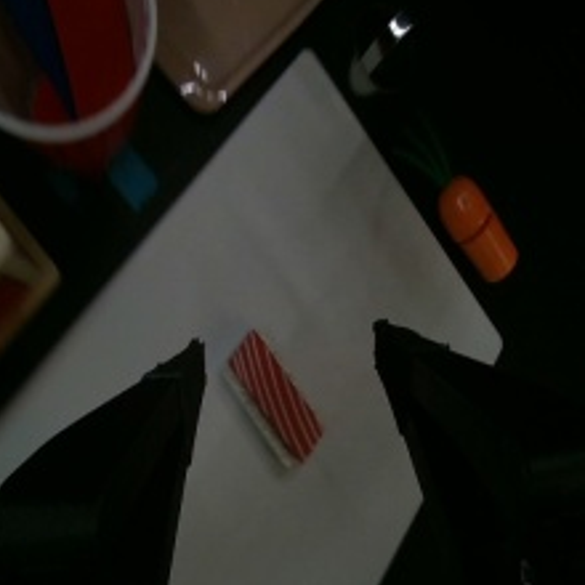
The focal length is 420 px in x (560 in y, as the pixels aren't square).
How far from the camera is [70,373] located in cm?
30.2

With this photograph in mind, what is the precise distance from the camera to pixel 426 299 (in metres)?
0.39

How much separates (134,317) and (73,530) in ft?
0.86

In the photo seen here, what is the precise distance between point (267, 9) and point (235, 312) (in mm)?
203

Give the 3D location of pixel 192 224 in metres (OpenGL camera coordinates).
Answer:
(-0.081, 0.041, -0.335)

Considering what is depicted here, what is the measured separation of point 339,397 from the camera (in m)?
0.35

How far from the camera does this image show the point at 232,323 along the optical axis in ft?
1.12

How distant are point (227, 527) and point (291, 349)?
4.51 inches

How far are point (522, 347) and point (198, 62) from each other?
36.5cm

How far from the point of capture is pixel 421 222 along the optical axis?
15.41 inches

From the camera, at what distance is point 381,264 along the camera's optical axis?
380 millimetres

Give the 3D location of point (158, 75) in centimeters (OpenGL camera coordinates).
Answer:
(-11.0, 13.3, -33.5)

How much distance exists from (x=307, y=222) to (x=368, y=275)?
6.6cm

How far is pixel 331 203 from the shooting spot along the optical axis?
37.2 cm

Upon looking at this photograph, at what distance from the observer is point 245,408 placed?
1.070ft

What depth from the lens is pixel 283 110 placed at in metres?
0.36

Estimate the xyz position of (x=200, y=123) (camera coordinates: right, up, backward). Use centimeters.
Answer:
(-7.6, 10.5, -34.3)

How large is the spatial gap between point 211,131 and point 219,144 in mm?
11
